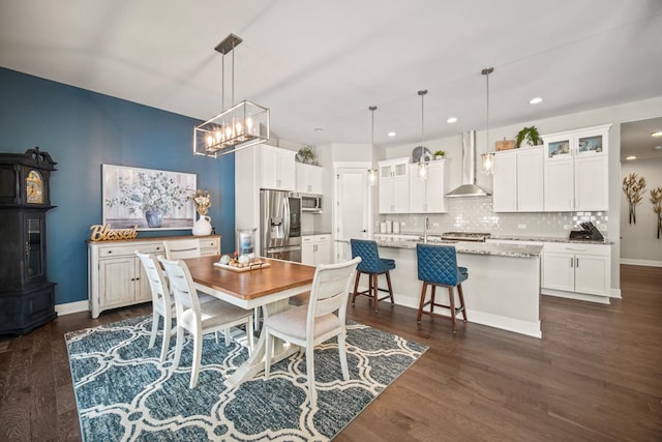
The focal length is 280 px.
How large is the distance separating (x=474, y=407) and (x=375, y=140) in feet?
16.9

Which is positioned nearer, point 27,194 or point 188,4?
point 188,4

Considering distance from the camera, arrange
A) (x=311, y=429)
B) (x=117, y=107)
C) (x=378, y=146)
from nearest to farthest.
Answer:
(x=311, y=429) → (x=117, y=107) → (x=378, y=146)

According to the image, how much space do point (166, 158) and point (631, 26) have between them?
216 inches

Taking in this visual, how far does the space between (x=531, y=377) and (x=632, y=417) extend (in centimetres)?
54

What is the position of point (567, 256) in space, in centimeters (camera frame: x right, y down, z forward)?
(355, 53, 425)

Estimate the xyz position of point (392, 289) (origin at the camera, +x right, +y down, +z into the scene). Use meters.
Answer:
(0.87, 0.96, 3.98)

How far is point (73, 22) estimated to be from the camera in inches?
93.3

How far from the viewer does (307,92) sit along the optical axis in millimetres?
3736

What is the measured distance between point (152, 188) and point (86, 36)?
6.75ft

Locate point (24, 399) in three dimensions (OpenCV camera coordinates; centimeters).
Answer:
(-209, 121, 193)

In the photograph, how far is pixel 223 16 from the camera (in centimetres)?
229

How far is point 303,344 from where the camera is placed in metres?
1.94

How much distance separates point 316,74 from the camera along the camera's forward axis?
10.6 ft

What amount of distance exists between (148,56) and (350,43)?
2033 mm

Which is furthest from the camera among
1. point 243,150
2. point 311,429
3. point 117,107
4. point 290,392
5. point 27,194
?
point 243,150

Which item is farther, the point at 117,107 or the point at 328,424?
the point at 117,107

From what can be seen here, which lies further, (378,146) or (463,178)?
(378,146)

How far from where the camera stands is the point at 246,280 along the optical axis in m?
2.23

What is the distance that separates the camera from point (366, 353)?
2.55m

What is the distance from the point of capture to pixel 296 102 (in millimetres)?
4070

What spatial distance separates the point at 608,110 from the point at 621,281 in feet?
10.5

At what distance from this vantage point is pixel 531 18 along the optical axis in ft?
7.55
